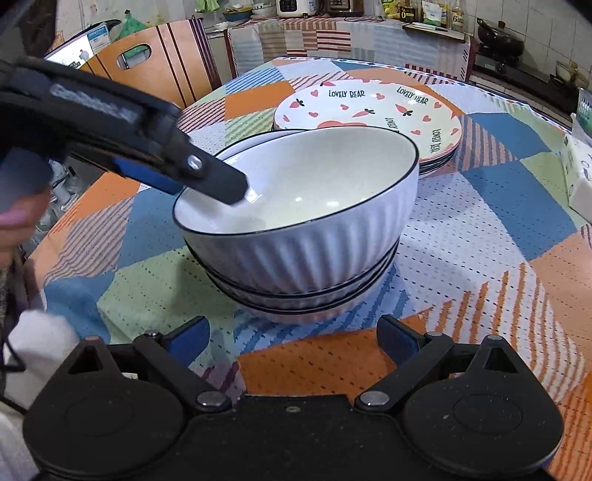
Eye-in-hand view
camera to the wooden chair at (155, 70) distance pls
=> About 19.9 in.
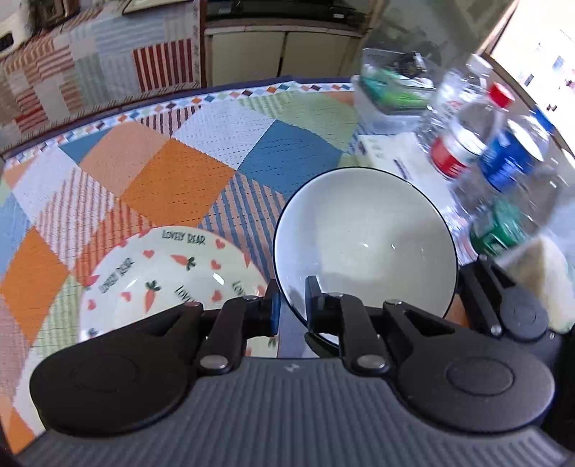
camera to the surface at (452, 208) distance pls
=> About 12.0 in.
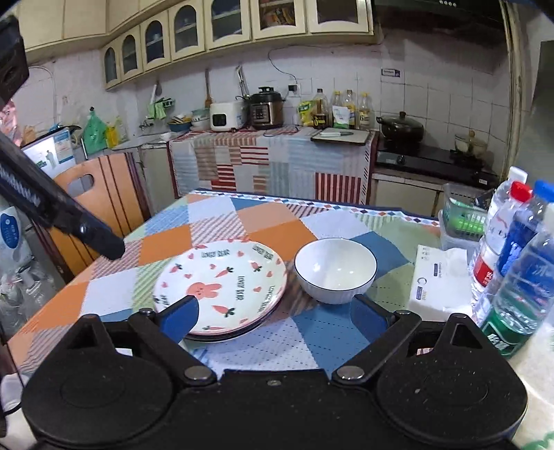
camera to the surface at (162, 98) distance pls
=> About 73.7 in.
